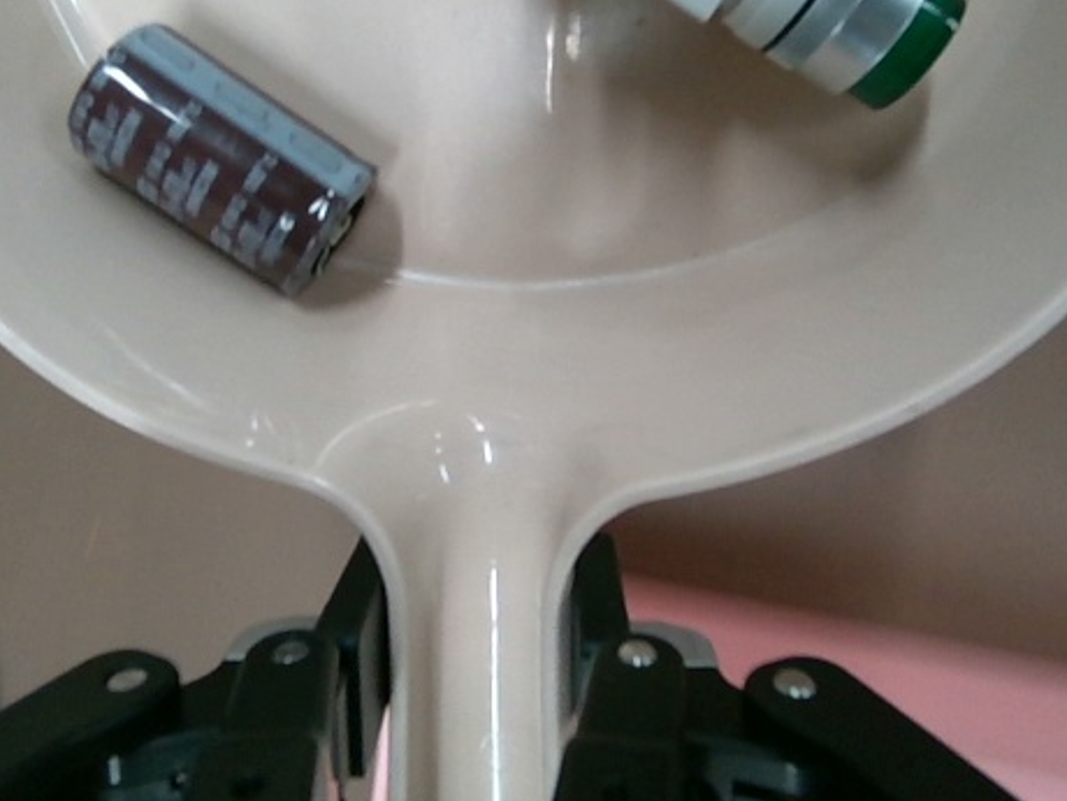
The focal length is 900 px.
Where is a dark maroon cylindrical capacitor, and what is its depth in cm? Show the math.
Pixel: (223, 161)
Edge pixels: (92, 71), (341, 241)
Size in pixels = sqrt((341 - 92)**2 + (241 - 71)**2) = 301 px
True size ~ 5.7 cm
Distance from the camera = focal length * true size / size in pixels = 900 * 5.7 / 301 = 17.0 cm
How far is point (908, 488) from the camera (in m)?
0.370
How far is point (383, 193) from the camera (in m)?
0.190
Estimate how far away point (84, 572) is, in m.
0.428
